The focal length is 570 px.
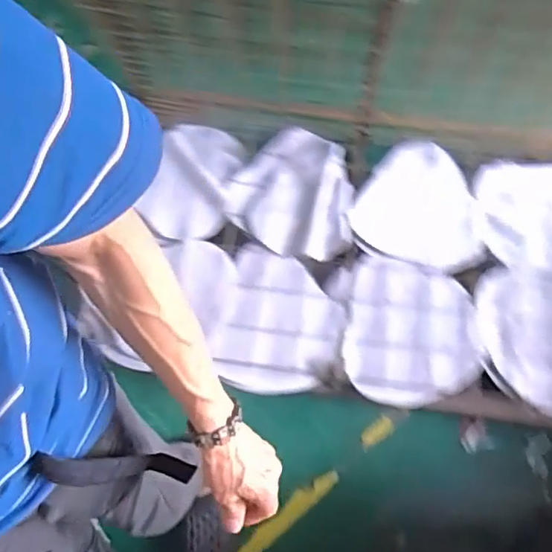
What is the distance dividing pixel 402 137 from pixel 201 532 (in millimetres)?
1092

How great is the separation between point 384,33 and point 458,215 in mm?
561

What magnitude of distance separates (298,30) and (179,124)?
0.620 meters

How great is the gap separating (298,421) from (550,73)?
92.9 centimetres

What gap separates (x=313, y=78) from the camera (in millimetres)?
1209

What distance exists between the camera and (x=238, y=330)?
4.274ft

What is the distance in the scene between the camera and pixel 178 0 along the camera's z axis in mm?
1032

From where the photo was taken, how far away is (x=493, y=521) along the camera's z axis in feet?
4.181

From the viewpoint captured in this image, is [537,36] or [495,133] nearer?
[537,36]

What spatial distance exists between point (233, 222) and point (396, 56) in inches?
21.19

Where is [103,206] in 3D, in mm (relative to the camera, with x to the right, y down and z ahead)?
(-95, -38, 316)

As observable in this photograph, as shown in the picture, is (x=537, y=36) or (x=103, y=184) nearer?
(x=103, y=184)

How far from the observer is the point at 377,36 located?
40.60 inches

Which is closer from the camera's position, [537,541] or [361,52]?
[361,52]

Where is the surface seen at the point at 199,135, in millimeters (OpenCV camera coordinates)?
(-209, -384, 1572)

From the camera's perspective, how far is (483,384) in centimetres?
125.2

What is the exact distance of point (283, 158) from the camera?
1.517 meters

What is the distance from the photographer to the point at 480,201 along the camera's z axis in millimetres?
1451

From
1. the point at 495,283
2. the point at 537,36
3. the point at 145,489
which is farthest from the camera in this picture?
the point at 495,283

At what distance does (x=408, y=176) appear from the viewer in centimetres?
146.4

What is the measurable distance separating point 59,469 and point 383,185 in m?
1.146

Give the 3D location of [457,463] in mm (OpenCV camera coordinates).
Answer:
(433, 447, 1371)

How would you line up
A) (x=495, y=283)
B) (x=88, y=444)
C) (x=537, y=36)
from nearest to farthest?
(x=88, y=444)
(x=537, y=36)
(x=495, y=283)
